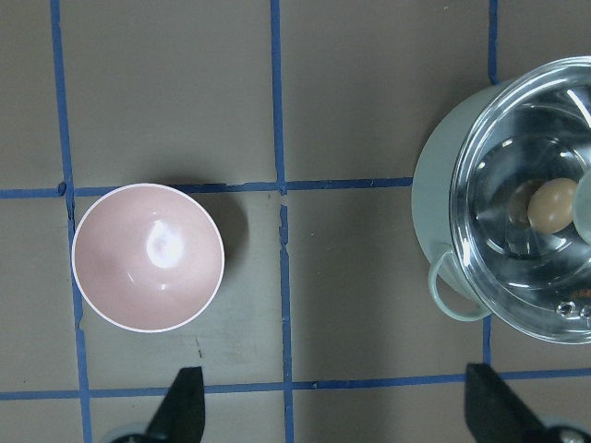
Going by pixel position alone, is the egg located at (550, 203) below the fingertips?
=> No.
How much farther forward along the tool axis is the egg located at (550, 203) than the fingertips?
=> About 26.4 cm.
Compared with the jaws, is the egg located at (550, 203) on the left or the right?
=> My answer: right.
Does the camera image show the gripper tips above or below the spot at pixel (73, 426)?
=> In the camera image, the gripper tips are above the spot at pixel (73, 426).
